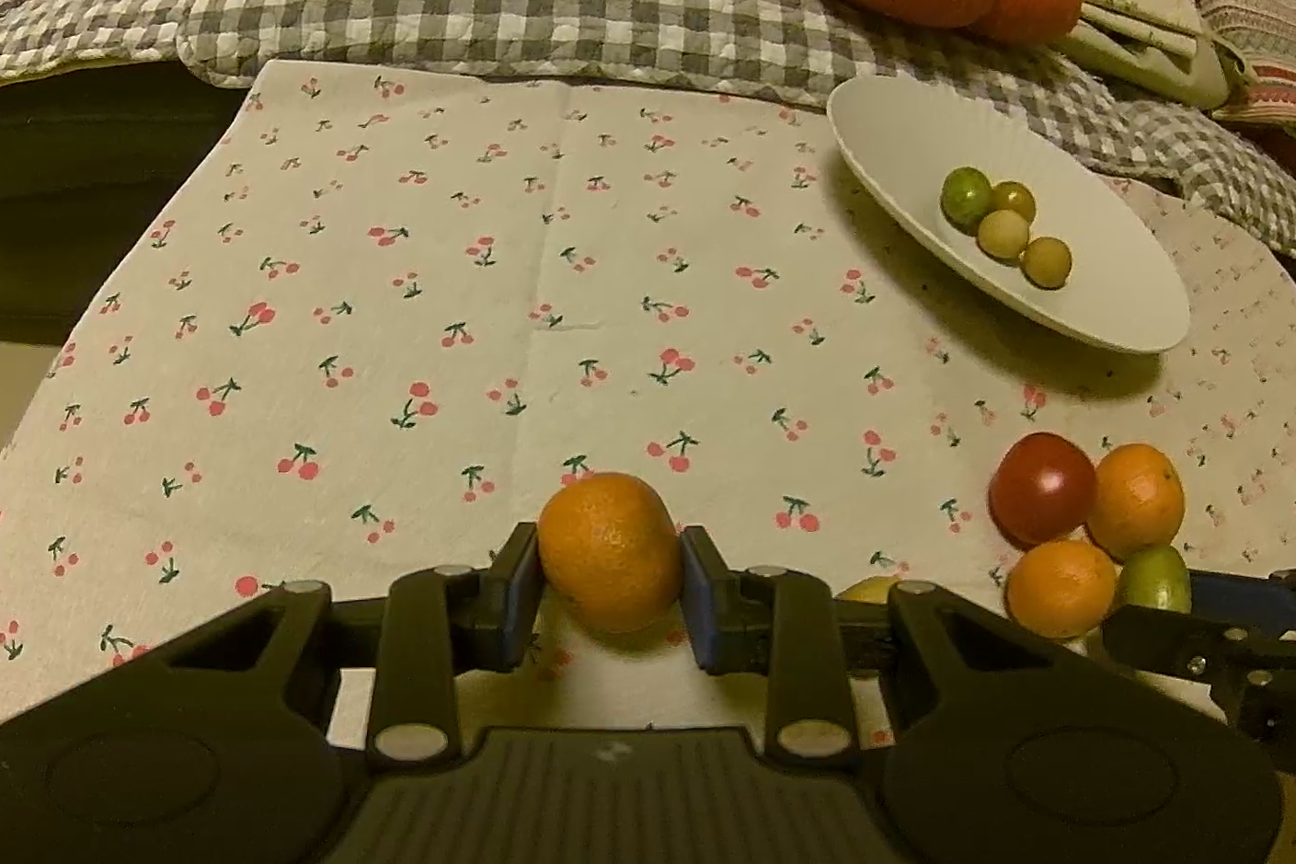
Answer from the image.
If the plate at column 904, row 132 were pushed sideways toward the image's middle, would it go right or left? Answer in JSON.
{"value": "left"}
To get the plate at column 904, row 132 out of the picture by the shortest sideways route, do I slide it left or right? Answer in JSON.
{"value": "right"}
